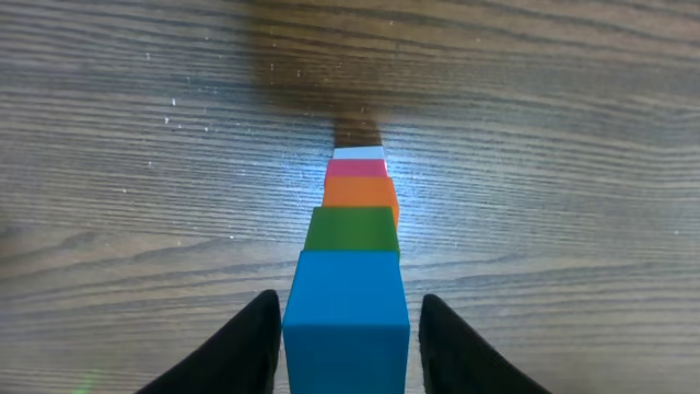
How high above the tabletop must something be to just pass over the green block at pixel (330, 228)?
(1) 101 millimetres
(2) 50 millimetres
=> 1
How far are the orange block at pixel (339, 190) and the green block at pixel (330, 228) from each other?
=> 24 millimetres
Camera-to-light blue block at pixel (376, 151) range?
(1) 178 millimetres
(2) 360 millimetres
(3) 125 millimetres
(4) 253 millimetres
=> 1
